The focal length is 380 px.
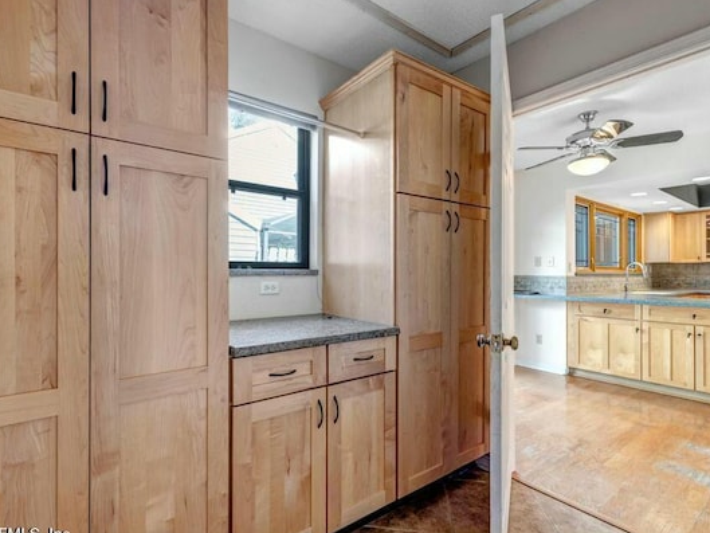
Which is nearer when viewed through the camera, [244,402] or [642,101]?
[244,402]

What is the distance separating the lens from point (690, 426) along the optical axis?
9.91 feet

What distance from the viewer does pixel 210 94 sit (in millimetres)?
1389

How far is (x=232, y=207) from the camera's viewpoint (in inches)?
84.7

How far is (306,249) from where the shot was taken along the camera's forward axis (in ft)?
7.85

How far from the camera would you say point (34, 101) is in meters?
1.07

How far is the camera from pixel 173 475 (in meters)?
1.27

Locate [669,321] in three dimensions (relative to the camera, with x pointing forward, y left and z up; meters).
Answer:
(3.79, -3.09, -0.54)

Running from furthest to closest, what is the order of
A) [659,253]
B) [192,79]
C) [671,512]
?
1. [659,253]
2. [671,512]
3. [192,79]

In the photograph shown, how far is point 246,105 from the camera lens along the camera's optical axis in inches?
81.2

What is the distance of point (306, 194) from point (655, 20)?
6.16 ft

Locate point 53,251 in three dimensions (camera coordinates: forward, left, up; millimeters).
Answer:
(1089, 875, 42)

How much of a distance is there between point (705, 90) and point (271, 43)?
2971mm

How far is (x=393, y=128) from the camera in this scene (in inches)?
74.5

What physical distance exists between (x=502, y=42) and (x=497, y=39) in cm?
7

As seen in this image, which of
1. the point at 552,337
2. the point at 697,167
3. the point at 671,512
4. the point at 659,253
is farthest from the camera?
the point at 659,253

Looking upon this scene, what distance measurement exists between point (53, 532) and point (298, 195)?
186 cm

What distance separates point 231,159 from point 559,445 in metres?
2.86

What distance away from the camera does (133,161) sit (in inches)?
48.2

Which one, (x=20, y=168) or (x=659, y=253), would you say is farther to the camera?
(x=659, y=253)

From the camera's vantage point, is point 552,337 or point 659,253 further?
point 659,253

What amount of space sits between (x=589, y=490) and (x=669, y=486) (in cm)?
47

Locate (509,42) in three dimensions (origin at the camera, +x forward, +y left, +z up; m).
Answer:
(2.26, -0.90, 1.31)
